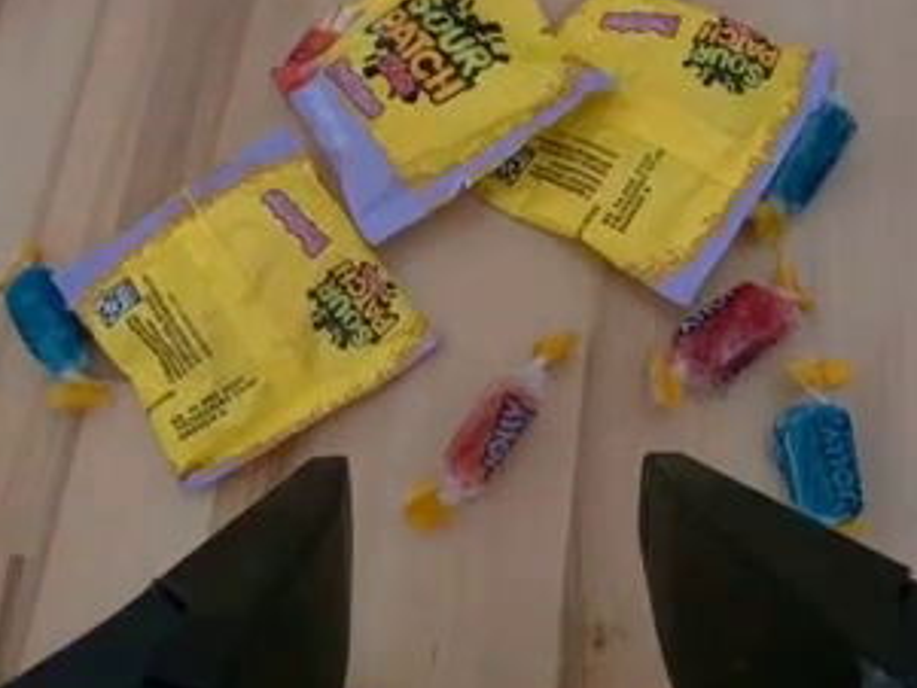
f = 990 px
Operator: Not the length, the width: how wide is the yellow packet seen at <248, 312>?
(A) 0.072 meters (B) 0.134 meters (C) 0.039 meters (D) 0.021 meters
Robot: (A)
